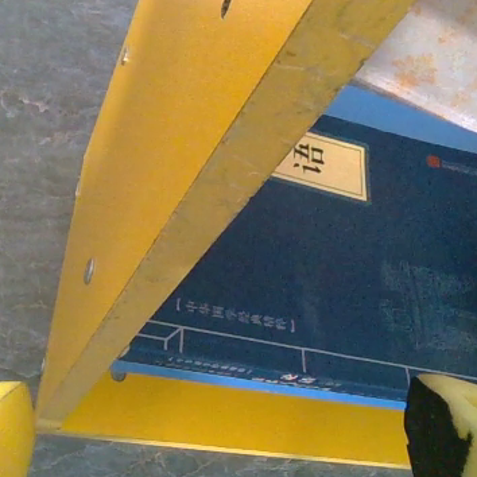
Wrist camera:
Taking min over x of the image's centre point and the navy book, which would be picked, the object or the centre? the centre
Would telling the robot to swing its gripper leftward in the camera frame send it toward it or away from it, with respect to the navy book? away from it
